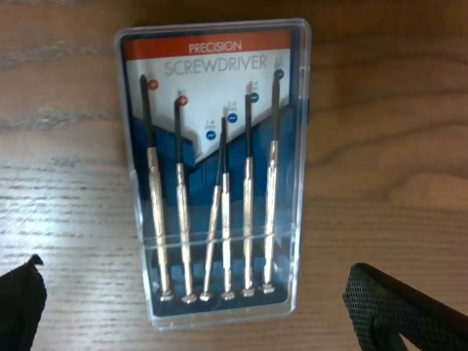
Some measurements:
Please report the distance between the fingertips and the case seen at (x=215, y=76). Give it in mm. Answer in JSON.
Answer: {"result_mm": 77}
